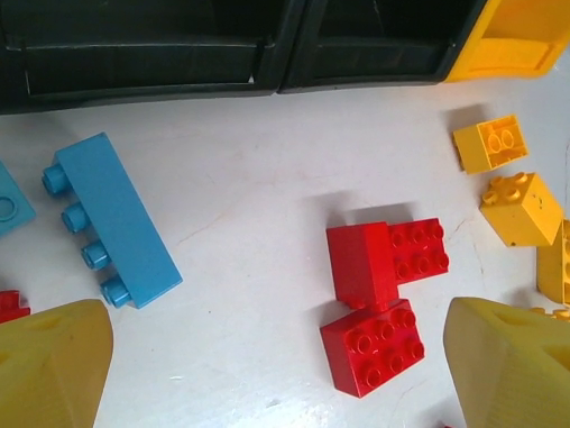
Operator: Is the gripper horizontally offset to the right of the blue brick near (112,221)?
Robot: Yes.
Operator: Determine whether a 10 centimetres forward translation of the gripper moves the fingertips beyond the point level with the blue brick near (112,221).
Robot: Yes.
